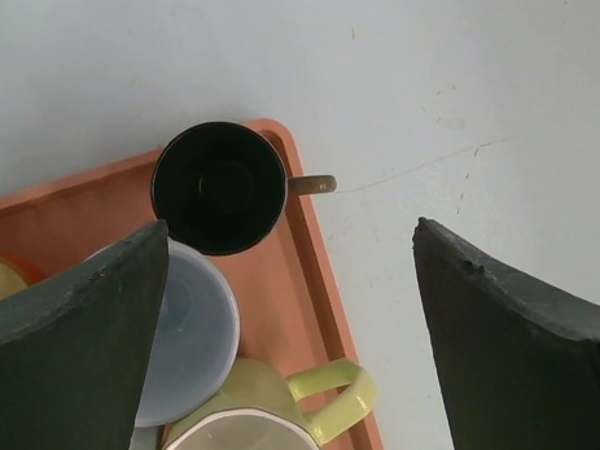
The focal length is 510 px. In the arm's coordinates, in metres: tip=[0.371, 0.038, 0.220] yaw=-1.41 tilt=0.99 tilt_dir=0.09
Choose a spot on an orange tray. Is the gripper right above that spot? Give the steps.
Orange tray: at (52, 225)
Going straight down, the gripper lands at: (273, 228)
Error right in the image ~ -0.137 m
Error up in the image ~ 0.003 m
Image right, in the arm's axes = (cos(yaw), sin(yaw)) = (cos(-1.41), sin(-1.41)) = (0.160, -0.987)
Image up, in the arm's axes = (-sin(yaw), cos(yaw)) = (0.987, 0.160)
Move = error right * image right + error up * image up = -0.137 * (0.160, -0.987) + 0.003 * (0.987, 0.160) = (-0.019, 0.136) m
Target = tip + move = (0.371, 0.038) + (-0.019, 0.136) = (0.352, 0.174) m
Length of the move = sqrt((-0.019)**2 + 0.136**2) = 0.137 m
Lined up (within 0.02 m)? 0.137 >= 0.02, so no
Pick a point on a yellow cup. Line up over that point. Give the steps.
Yellow cup: at (250, 429)
Going straight down, the gripper lands at: (273, 228)
Error right in the image ~ -0.011 m
Error up in the image ~ -0.093 m
Image right, in the arm's axes = (cos(yaw), sin(yaw)) = (cos(-1.41), sin(-1.41)) = (0.160, -0.987)
Image up, in the arm's axes = (-sin(yaw), cos(yaw)) = (0.987, 0.160)
Move = error right * image right + error up * image up = -0.011 * (0.160, -0.987) + (-0.093) * (0.987, 0.160) = (-0.094, -0.004) m
Target = tip + move = (0.371, 0.038) + (-0.094, -0.004) = (0.277, 0.034) m
Length of the move = sqrt((-0.094)**2 + (-0.004)**2) = 0.094 m
Already lined up (within 0.02 m)? 0.094 >= 0.02, so no
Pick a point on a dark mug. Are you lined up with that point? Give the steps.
Dark mug: at (222, 186)
Going straight down, the gripper lands at: (273, 228)
Error right in the image ~ -0.029 m
Error up in the image ~ 0.027 m
Image right, in the arm's axes = (cos(yaw), sin(yaw)) = (cos(-1.41), sin(-1.41)) = (0.160, -0.987)
Image up, in the arm's axes = (-sin(yaw), cos(yaw)) = (0.987, 0.160)
Move = error right * image right + error up * image up = -0.029 * (0.160, -0.987) + 0.027 * (0.987, 0.160) = (0.022, 0.033) m
Target = tip + move = (0.371, 0.038) + (0.022, 0.033) = (0.393, 0.071) m
Length of the move = sqrt(0.022**2 + 0.033**2) = 0.040 m
Lined up (within 0.02 m)? 0.040 >= 0.02, so no
